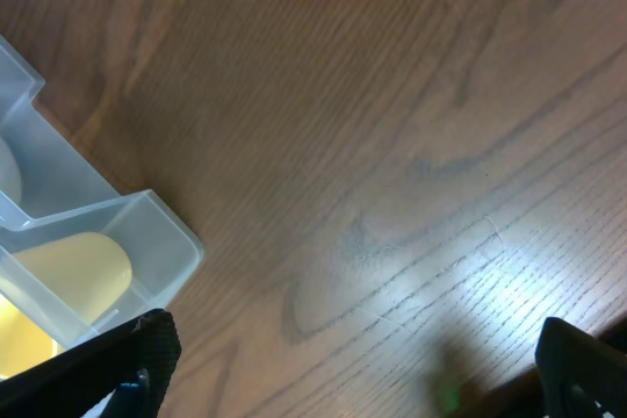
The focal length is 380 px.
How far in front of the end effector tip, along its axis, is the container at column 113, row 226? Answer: 189 millimetres
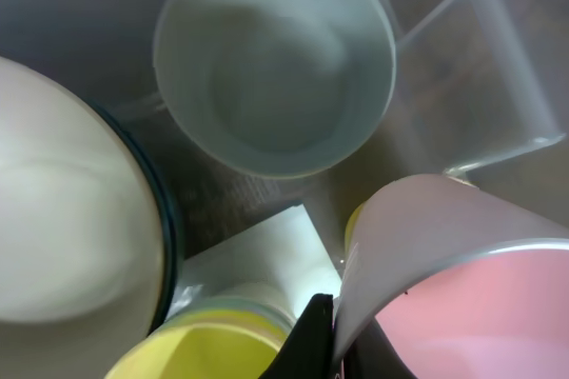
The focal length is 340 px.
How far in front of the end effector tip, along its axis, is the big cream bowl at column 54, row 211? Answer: 95 millimetres
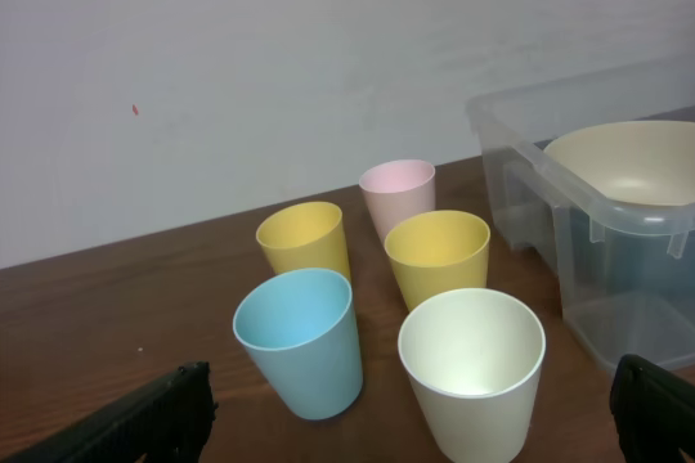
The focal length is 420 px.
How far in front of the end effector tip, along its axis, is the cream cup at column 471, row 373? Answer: 139 millimetres
